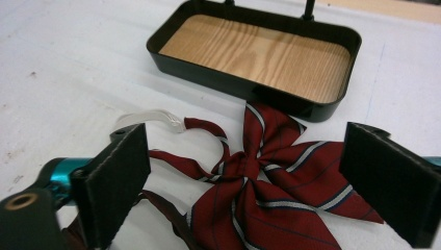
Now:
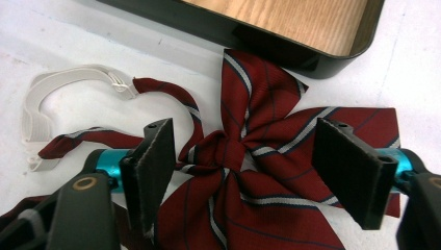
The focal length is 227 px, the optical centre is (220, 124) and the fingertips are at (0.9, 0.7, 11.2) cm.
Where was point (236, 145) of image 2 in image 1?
[253, 162]
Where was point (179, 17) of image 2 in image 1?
[217, 81]
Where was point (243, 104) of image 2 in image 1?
[259, 136]
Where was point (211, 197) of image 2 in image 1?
[233, 199]
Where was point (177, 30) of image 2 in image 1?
[215, 90]
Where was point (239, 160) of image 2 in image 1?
[255, 173]
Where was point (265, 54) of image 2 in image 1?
[275, 105]
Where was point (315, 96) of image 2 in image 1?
[312, 134]
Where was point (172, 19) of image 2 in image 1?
[212, 83]
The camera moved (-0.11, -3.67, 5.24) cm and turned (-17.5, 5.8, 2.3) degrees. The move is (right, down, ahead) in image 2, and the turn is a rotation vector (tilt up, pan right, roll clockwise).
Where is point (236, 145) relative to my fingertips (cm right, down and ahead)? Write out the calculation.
Same point in image 1: (253, 162)
Lens distortion: small
With the camera's turn undone = (253, 162) rotated by (17.5, -5.8, -2.3) degrees = (230, 91)
Disparity in y = 91 - 145 = -54 px
Pixels from centre = 91 - 124 = -33 px
Depth = (focal length × move down - pixels from centre × move ahead) / disparity = (227 × (-3.67) - (-33) × 5.24) / (-54) = (-833.09 - (-172.92)) / (-54) = -660.17 / (-54) = 12.2 cm
Right of the camera = (x - centre x) × depth / focal length = (236 - 220) × 12.2 / 227 = 0.9 cm
Down from the camera = (y - centre y) × depth / focal length = (145 - 124) × 12.2 / 227 = 1.1 cm
Offset = (right, down, depth) - fingertips = (0.9, 1.1, 12.2) - (0.9, 0.7, 11.2) = (0.0, 0.4, 1.0) cm
Between the fingers? maybe
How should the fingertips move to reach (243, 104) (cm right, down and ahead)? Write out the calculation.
Same point in image 1: (259, 136)
Lens distortion: small
With the camera's turn undone = (259, 136) rotated by (17.5, -5.8, -2.3) degrees = (235, 64)
Disparity in y = 64 - 104 = -40 px
Pixels from centre = 64 - 124 = -60 px
Depth = (focal length × move down - pixels from centre × move ahead) / disparity = (227 × (-3.67) - (-60) × 5.24) / (-40) = (-833.09 - (-314.4)) / (-40) = -518.69 / (-40) = 13.0 cm
Right of the camera = (x - centre x) × depth / focal length = (243 - 220) × 13.0 / 227 = 1.3 cm
Down from the camera = (y - centre y) × depth / focal length = (104 - 124) × 13.0 / 227 = -1.1 cm
Offset = (right, down, depth) - fingertips = (1.3, -1.1, 13.0) - (0.9, 0.7, 11.2) = (0.4, -1.8, 1.8) cm
Between the fingers? no
